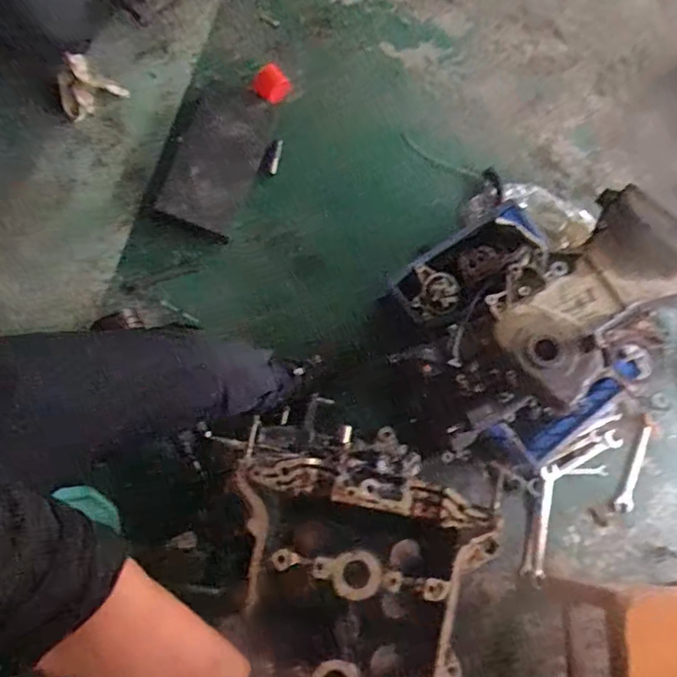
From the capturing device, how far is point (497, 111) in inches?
48.35

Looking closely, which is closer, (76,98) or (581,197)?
(76,98)

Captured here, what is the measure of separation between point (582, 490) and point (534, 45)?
1.045 m

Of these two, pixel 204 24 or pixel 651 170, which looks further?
pixel 651 170

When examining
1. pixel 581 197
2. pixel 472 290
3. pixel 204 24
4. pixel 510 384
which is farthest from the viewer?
pixel 581 197

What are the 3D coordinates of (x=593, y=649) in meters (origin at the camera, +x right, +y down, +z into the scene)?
(0.451, 0.551, 0.979)

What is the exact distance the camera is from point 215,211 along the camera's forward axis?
1.147 metres

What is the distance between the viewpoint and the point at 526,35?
1.357 metres

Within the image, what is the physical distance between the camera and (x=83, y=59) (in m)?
1.028

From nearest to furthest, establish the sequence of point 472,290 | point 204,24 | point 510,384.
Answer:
point 510,384 → point 472,290 → point 204,24

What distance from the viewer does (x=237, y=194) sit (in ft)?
3.774

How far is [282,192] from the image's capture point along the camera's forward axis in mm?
1176

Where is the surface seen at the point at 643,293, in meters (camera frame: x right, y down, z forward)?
(0.523, -0.077, 0.947)

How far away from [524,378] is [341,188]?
61.3 cm

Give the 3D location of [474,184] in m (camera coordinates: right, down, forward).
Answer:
(0.303, -0.343, 1.234)

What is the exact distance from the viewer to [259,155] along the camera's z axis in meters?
1.133

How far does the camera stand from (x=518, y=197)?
1.187 meters

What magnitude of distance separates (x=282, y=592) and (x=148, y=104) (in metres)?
1.037

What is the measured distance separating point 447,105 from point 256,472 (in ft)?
3.342

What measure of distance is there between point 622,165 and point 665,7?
1.611 feet

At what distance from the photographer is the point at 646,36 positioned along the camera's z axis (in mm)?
1415

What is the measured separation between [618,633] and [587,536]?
235 millimetres

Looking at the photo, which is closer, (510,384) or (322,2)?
(510,384)
